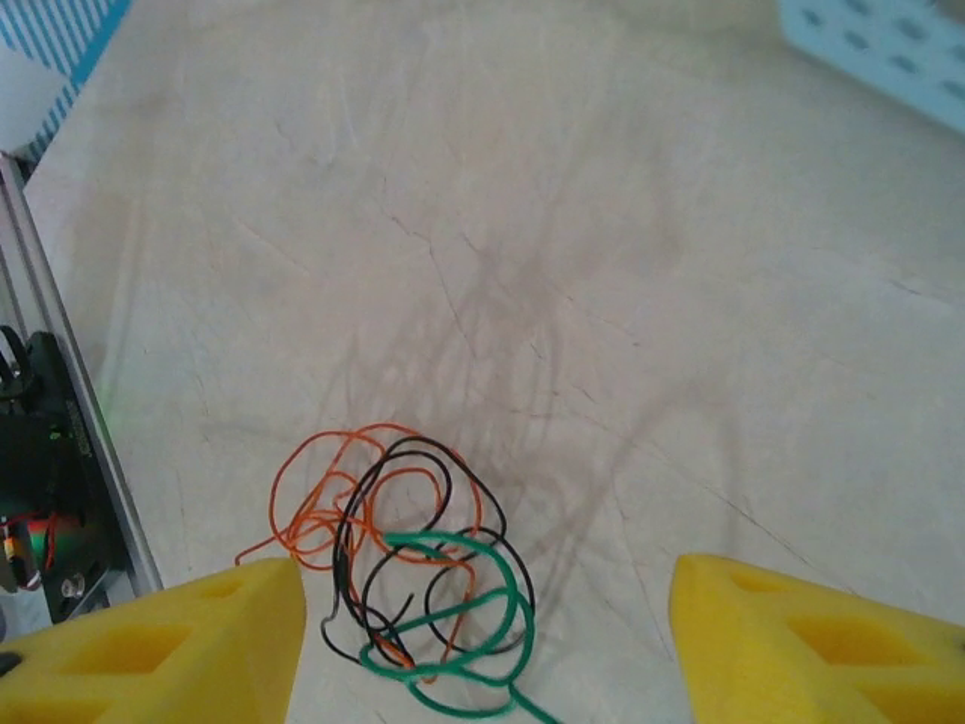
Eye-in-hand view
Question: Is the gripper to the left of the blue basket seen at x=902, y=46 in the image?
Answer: Yes.

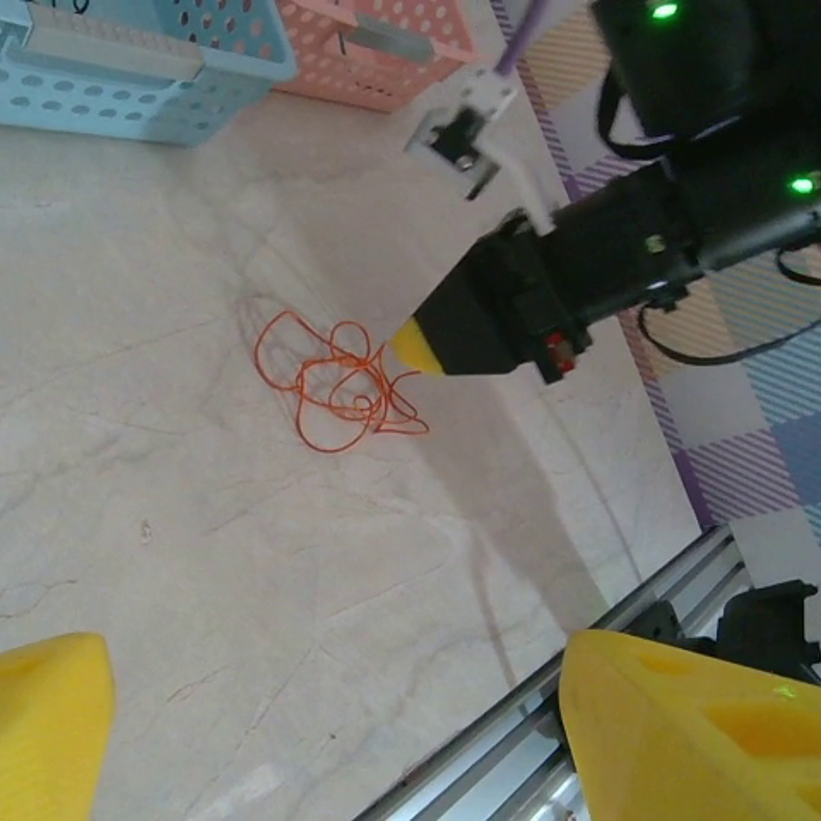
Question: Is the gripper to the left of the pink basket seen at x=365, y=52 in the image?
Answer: Yes.

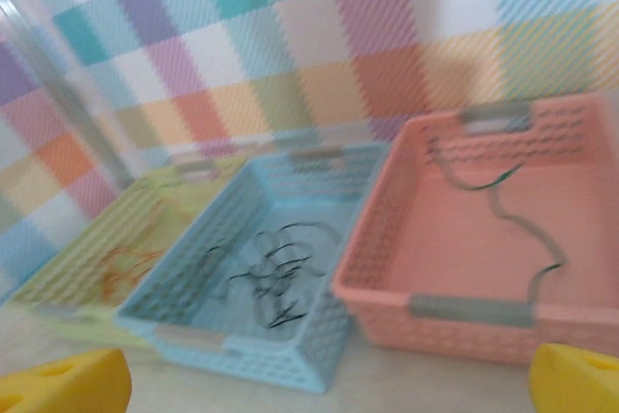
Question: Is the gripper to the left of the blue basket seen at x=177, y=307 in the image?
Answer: No.

